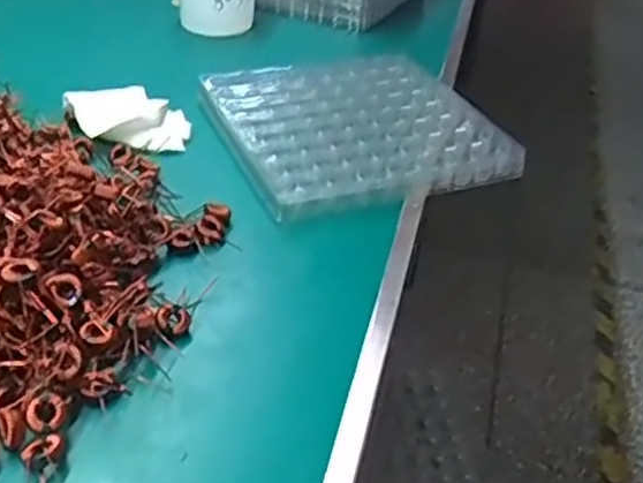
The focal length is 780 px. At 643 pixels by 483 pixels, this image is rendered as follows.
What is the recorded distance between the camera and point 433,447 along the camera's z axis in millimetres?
1160

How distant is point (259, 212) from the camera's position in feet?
2.448

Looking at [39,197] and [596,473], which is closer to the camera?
[39,197]

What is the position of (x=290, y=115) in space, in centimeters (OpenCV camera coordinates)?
(-3.5, -14.2, 87.7)

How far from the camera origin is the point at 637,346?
1753mm

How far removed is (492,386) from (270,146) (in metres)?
0.854

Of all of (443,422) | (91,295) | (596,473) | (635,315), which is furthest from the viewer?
(635,315)

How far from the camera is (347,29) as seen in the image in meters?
1.141

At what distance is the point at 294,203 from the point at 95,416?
0.974 feet

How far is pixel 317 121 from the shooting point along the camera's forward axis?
87.0cm

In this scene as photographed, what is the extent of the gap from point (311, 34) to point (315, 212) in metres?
0.487

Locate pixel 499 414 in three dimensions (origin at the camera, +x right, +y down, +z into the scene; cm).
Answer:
(33.6, 32.6, 148.5)

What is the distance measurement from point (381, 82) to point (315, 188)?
263mm

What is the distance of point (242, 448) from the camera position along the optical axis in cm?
56.3

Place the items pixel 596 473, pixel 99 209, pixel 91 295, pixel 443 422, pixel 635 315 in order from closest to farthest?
pixel 91 295 < pixel 99 209 < pixel 443 422 < pixel 596 473 < pixel 635 315

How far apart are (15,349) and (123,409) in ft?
0.282

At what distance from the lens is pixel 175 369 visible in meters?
0.579

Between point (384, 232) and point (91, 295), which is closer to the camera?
point (91, 295)

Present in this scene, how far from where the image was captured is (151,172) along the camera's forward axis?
77.5 cm

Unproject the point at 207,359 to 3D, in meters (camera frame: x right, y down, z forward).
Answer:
(-0.087, 0.090, 0.594)

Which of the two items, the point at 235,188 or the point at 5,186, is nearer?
the point at 5,186

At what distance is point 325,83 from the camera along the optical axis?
0.942m

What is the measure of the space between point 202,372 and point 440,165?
0.375m
